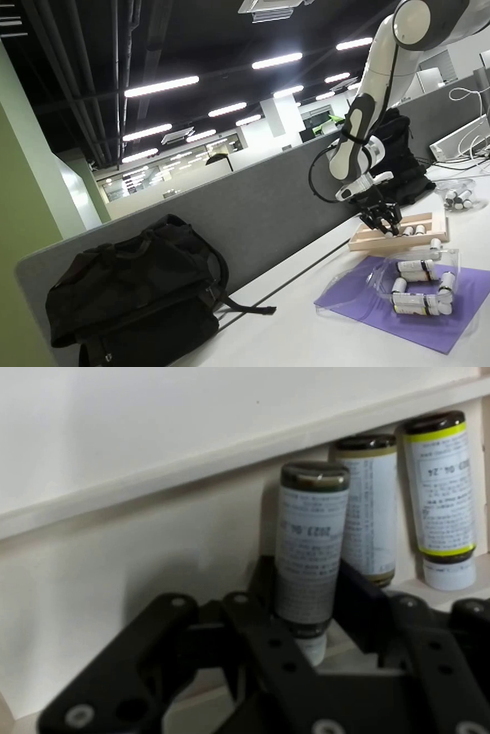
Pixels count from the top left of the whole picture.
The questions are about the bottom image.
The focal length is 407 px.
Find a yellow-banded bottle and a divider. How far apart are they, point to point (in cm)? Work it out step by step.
Yellow-banded bottle: pixel (442, 490), depth: about 16.9 cm
Divider: pixel (204, 469), depth: about 14.4 cm
Gap across the image: about 9.8 cm
Depth gap = 16.9 - 14.4 = 2.5 cm
Total distance = sqrt(gap across the image^2 + depth gap^2) = sqrt(9.8^2 + 2.5^2) = 10.1 cm
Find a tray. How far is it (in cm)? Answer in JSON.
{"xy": [54, 601], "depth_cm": 16.9}
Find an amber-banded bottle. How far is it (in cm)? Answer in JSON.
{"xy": [371, 513], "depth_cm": 16.4}
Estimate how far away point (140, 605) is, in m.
0.178
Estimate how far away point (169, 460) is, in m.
0.163
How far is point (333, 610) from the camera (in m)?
0.158
